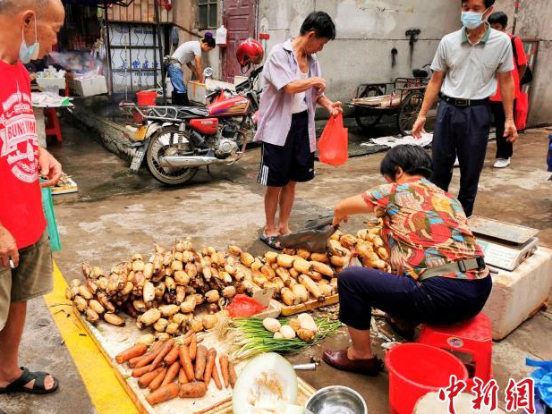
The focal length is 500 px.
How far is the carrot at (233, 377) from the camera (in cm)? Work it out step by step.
Edges: (230, 362), (232, 388)
Physical size ≈ 15.9 cm
Size in the image = sqrt((232 - 230)^2 + (388 - 362)^2) = 26 px
Distance = focal length * physical size / size in the image = 500 * 15.9 / 26 = 305.8 cm
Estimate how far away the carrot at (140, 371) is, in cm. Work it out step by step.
Edges: (131, 374), (151, 369)
Physical size ≈ 12.6 cm
Size in the image = sqrt((151 - 131)^2 + (374 - 369)^2) = 21 px
Distance = focal length * physical size / size in the image = 500 * 12.6 / 21 = 300.0 cm
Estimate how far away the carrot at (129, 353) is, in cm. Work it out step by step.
Edges: (115, 361), (147, 345)
Physical size ≈ 22.2 cm
Size in the image = sqrt((147 - 115)^2 + (361 - 345)^2) = 36 px
Distance = focal length * physical size / size in the image = 500 * 22.2 / 36 = 308.3 cm
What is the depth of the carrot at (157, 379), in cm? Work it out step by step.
Edges: (166, 368), (149, 391)
Physical size ≈ 16.9 cm
Size in the image = sqrt((166 - 149)^2 + (391 - 368)^2) = 29 px
Distance = focal length * physical size / size in the image = 500 * 16.9 / 29 = 291.4 cm
